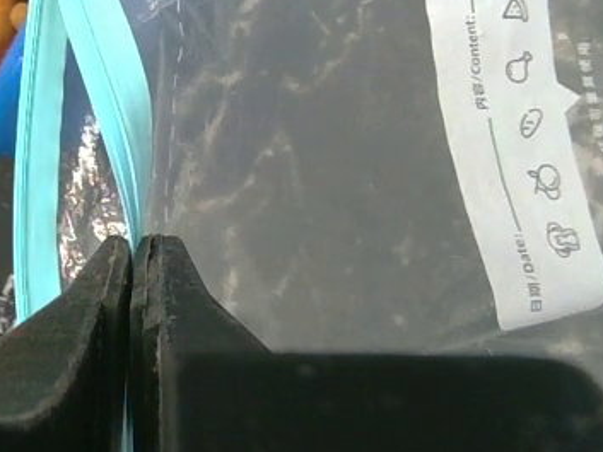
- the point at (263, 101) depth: 25.3 cm
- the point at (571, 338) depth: 28.8 cm
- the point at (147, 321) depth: 10.4 cm
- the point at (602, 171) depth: 28.5 cm
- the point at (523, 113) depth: 27.6 cm
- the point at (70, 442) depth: 7.2 cm
